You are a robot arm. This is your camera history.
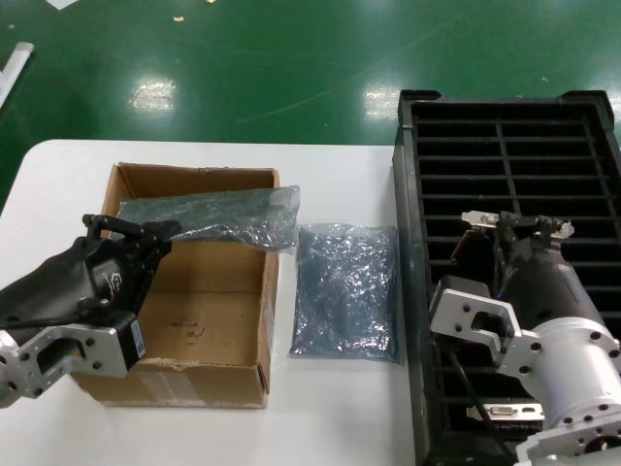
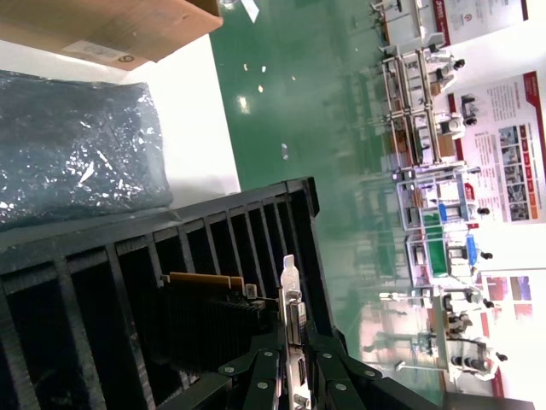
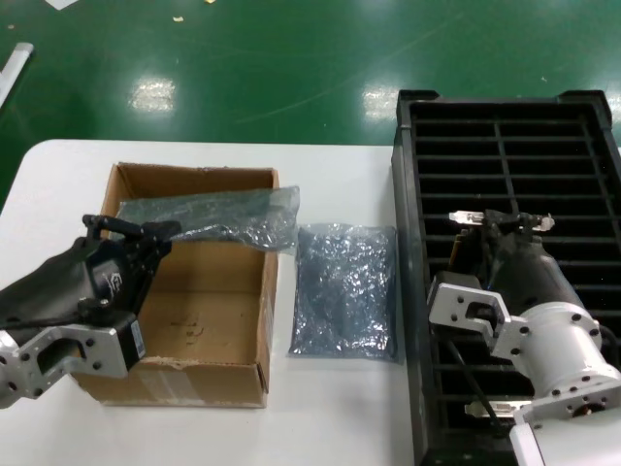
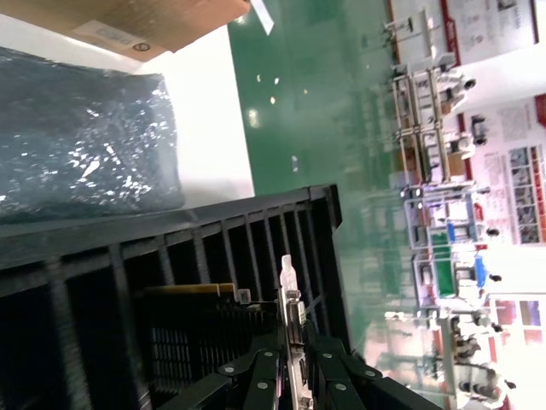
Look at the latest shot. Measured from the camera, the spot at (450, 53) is 5.83 meters away.
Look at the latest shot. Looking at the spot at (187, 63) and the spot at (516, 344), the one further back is the spot at (516, 344).
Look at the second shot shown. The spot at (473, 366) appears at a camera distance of 4.07 meters.
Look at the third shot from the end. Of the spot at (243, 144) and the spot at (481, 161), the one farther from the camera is the spot at (481, 161).
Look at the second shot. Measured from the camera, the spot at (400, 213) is 5.99 meters away.
